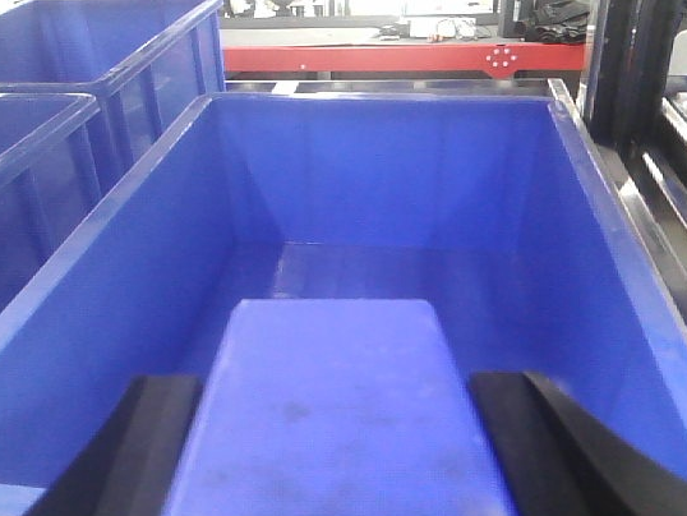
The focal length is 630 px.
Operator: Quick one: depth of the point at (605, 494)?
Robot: 0.077 meters.
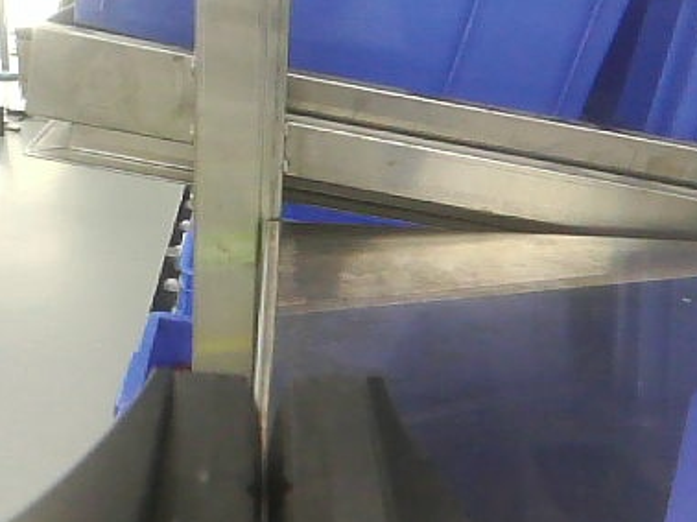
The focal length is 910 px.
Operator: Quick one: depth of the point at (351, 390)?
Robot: 0.108 meters.
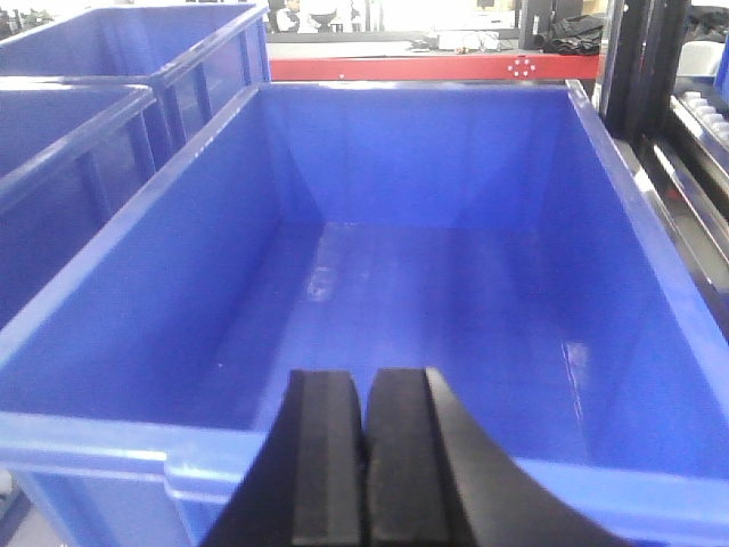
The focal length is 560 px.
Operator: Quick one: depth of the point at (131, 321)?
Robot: 0.369 meters.
